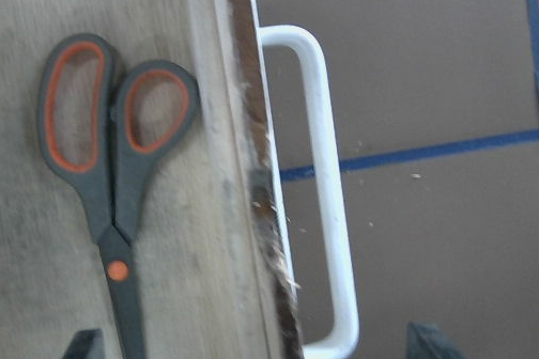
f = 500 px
The approach-axis offset between the TCP and the scissors is 9 centimeters.
The in-plane displacement between the gripper axis and the scissors amounts to 7 centimeters left and 4 centimeters up.
